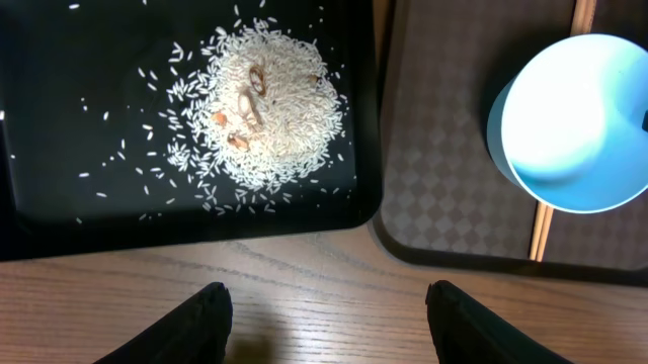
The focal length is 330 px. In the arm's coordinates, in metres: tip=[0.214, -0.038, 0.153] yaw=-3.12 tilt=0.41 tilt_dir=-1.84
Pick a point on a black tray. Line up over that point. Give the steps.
Black tray: at (61, 121)
Where the gripper would land: (298, 213)
Error right in the image ≈ -0.173 m
Error up in the image ≈ 0.067 m
Image right, in the arm's axes = (cos(yaw), sin(yaw)) = (cos(-3.12), sin(-3.12)) = (-1.000, -0.022)
Image up, in the arm's axes = (-sin(yaw), cos(yaw)) = (0.022, -1.000)
Move = error right × image right + error up × image up = -0.173 × (-1.000, -0.022) + 0.067 × (0.022, -1.000) = (0.174, -0.063) m
Target = tip + move = (0.214, -0.038) + (0.174, -0.063) = (0.388, -0.101) m
Length of the move = √(0.174² + (-0.063)²) = 0.185 m
Lined up before the move (within 0.02 m)? 0.185 ≥ 0.02, so no
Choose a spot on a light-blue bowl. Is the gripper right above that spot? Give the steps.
Light-blue bowl: at (577, 121)
Where the gripper would land: (298, 213)
Error right in the image ≈ 0.228 m
Error up in the image ≈ 0.076 m
Image right, in the arm's axes = (cos(yaw), sin(yaw)) = (cos(-3.12), sin(-3.12)) = (-1.000, -0.022)
Image up, in the arm's axes = (-sin(yaw), cos(yaw)) = (0.022, -1.000)
Move = error right × image right + error up × image up = 0.228 × (-1.000, -0.022) + 0.076 × (0.022, -1.000) = (-0.226, -0.081) m
Target = tip + move = (0.214, -0.038) + (-0.226, -0.081) = (-0.012, -0.119) m
Length of the move = √((-0.226)² + (-0.081)²) = 0.240 m
Lined up (within 0.02 m)? 0.240 ≥ 0.02, so no
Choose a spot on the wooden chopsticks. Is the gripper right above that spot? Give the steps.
Wooden chopsticks: at (542, 228)
Where the gripper would land: (298, 213)
Error right in the image ≈ 0.211 m
Error up in the image ≈ -0.014 m
Image right, in the arm's axes = (cos(yaw), sin(yaw)) = (cos(-3.12), sin(-3.12)) = (-1.000, -0.022)
Image up, in the arm's axes = (-sin(yaw), cos(yaw)) = (0.022, -1.000)
Move = error right × image right + error up × image up = 0.211 × (-1.000, -0.022) + (-0.014) × (0.022, -1.000) = (-0.211, 0.009) m
Target = tip + move = (0.214, -0.038) + (-0.211, 0.009) = (0.003, -0.029) m
Length of the move = √((-0.211)² + 0.009²) = 0.211 m
Lined up (within 0.02 m)? 0.211 ≥ 0.02, so no
